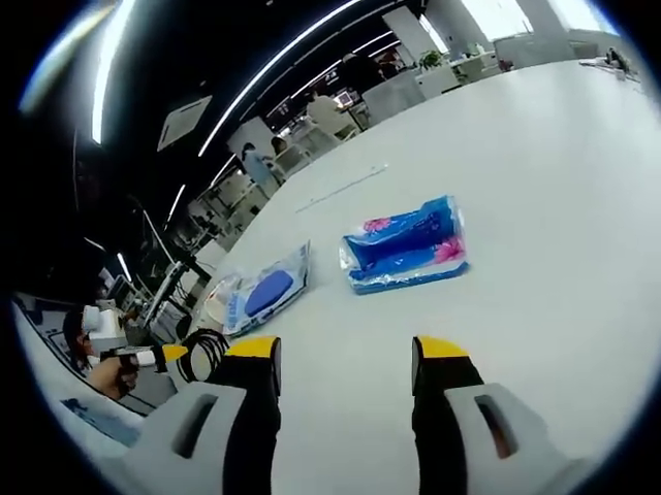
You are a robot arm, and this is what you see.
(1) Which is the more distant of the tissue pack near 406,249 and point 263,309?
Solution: point 263,309
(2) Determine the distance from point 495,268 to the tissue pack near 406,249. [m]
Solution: around 0.098 metres
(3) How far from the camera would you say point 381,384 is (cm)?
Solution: around 14.2 centimetres
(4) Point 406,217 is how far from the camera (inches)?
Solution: around 10.6 inches
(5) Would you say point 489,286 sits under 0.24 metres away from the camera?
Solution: yes
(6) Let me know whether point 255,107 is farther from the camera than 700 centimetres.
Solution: no
